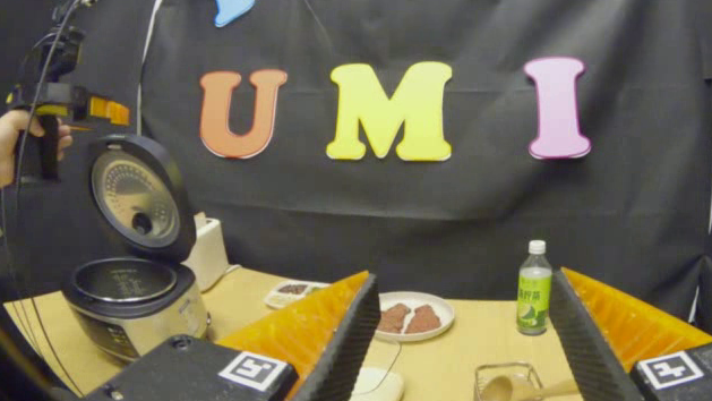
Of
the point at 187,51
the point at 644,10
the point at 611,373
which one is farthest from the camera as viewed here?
the point at 187,51

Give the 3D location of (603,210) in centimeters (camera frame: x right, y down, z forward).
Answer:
(65.3, 5.5, 81.9)

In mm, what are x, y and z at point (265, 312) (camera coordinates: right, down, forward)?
(-218, 288, 782)

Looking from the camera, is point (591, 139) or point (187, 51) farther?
point (187, 51)

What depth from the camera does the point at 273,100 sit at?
106.3cm

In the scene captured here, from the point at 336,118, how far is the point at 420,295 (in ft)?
1.951

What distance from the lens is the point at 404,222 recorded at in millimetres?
1018

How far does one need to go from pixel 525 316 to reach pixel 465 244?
0.383 m

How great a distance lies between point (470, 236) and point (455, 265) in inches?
4.29

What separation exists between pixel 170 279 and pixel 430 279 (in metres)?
0.720

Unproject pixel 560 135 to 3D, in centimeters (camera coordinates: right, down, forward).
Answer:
(53.2, -18.3, 82.9)

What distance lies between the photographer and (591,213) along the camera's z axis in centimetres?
83.5

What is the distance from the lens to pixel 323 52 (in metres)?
1.014

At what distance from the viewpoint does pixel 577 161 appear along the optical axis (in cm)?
83.1

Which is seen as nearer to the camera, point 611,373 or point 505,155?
point 611,373

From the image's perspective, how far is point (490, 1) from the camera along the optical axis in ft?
2.776

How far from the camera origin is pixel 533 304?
604mm

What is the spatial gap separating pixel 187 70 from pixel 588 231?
4.566ft

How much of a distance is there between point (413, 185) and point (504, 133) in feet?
0.976

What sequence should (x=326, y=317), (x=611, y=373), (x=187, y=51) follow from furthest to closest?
(x=187, y=51)
(x=326, y=317)
(x=611, y=373)

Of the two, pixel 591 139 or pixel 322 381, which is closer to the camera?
pixel 322 381

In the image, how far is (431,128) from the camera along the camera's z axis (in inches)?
38.12

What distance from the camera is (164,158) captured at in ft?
1.764
